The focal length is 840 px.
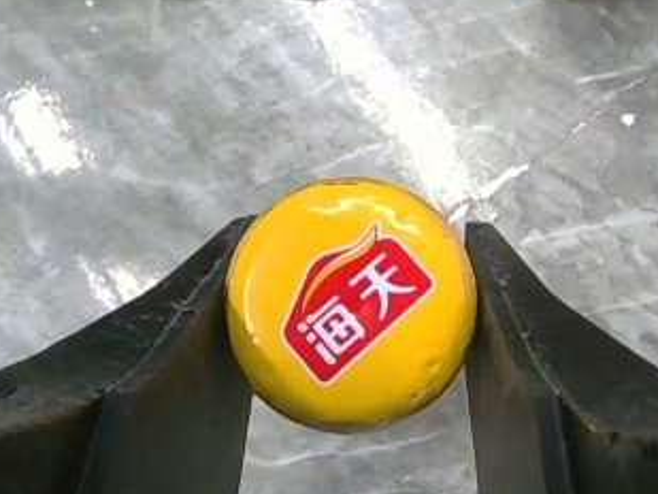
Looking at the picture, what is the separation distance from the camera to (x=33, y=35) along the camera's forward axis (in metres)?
0.323

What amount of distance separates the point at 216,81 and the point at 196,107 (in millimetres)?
12

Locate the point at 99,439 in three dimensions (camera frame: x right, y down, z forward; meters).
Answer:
(-0.019, 0.015, 0.072)

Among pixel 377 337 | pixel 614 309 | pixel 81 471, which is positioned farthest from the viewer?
pixel 614 309

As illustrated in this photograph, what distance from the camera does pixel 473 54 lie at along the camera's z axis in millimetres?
304

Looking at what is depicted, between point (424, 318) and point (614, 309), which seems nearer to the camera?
point (424, 318)

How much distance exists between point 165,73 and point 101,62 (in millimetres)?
25

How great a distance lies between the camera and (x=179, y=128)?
312mm

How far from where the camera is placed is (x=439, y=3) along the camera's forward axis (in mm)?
308

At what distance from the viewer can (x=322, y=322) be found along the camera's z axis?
11.0 centimetres

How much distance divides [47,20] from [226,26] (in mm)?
70

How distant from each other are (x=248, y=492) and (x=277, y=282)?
0.657 feet

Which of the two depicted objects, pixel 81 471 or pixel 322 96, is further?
pixel 322 96

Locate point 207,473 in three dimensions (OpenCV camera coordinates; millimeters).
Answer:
(-15, 28, 109)

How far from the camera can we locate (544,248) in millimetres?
294

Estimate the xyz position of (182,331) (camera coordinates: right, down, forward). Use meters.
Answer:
(-0.016, 0.009, 0.098)

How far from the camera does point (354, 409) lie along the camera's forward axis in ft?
0.361

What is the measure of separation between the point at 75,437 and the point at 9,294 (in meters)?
0.262

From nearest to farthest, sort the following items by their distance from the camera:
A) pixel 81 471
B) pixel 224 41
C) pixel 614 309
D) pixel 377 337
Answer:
pixel 81 471 < pixel 377 337 < pixel 614 309 < pixel 224 41

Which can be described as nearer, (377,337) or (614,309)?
(377,337)

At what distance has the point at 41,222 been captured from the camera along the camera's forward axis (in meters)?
0.314

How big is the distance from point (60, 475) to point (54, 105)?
0.276 m

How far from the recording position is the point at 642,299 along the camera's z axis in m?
0.289
